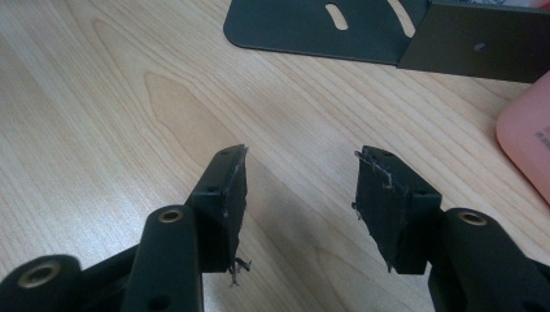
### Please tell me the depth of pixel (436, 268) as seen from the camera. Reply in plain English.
Pixel (436, 268) appears at a camera distance of 68 millimetres.

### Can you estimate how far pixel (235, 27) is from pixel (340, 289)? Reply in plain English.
As the crow flies, pixel (340, 289) to pixel (235, 27) is 149 millimetres.

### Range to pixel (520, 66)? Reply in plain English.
In this image, the depth of pixel (520, 66) is roughly 143 millimetres.

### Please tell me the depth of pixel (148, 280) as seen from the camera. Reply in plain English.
Pixel (148, 280) has a depth from the camera of 49 millimetres.

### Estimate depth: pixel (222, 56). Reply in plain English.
Measured from the camera, pixel (222, 56) is 160 millimetres away.

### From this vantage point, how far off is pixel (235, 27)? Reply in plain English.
The camera depth at pixel (235, 27) is 168 millimetres.

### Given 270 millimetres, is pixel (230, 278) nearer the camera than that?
Yes

